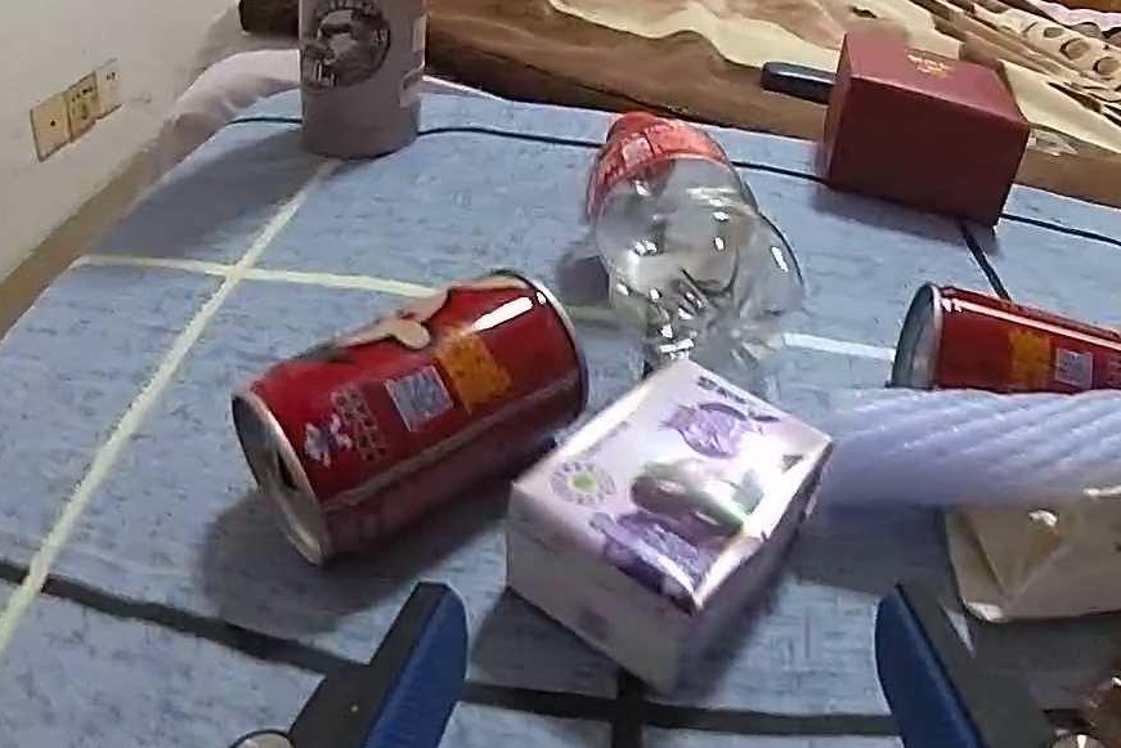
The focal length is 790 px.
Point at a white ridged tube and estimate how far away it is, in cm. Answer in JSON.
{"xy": [1001, 446], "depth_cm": 19.5}
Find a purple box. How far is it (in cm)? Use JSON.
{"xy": [667, 523], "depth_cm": 16.8}
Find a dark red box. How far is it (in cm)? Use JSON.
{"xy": [924, 130], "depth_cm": 37.0}
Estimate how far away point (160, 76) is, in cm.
119.9
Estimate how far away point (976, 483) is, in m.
0.196
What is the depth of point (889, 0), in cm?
105.4
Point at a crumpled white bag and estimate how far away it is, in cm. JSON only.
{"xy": [1092, 549], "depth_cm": 17.8}
